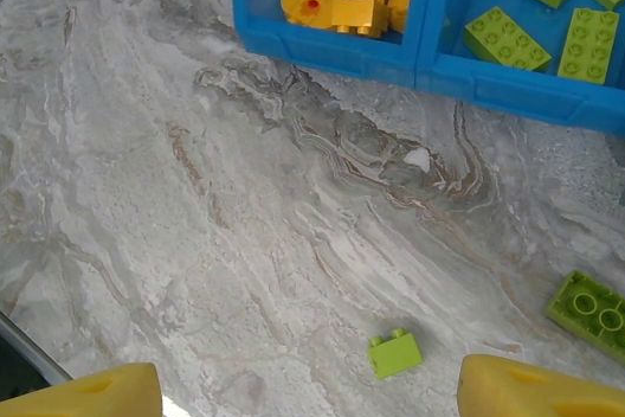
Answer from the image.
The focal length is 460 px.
(1) Across the image, toward the longer lime brick at (610, 321), which way does the small lime brick at (394, 352) need to go? Left or right?
Solution: Right.
(2) Does the small lime brick at (394, 352) measure under 40 mm across? Reply YES or NO.
Solution: YES.
